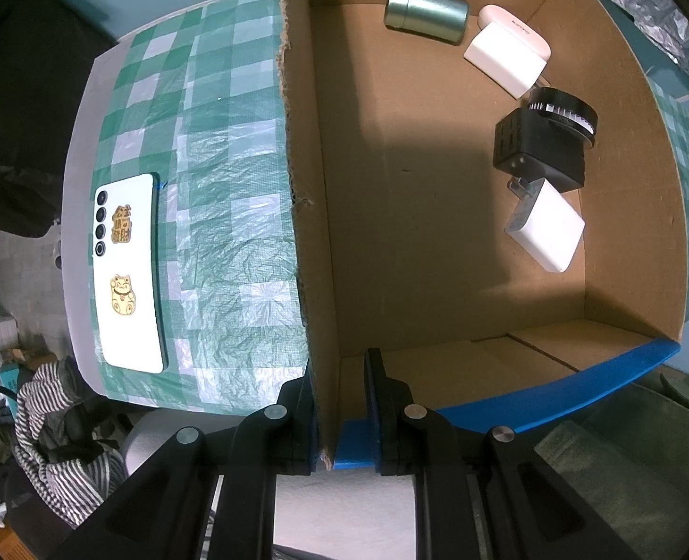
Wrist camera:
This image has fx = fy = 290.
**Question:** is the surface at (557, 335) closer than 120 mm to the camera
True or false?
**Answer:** false

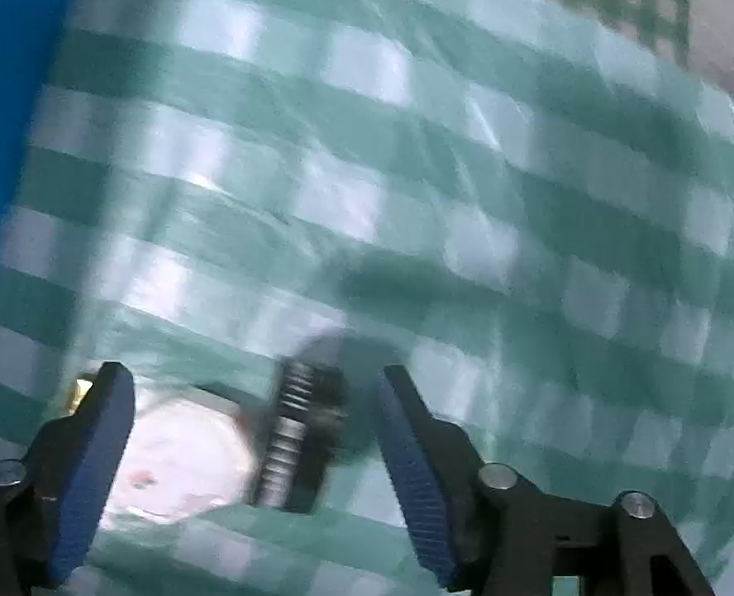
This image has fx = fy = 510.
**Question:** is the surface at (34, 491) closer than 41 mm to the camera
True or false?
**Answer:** false

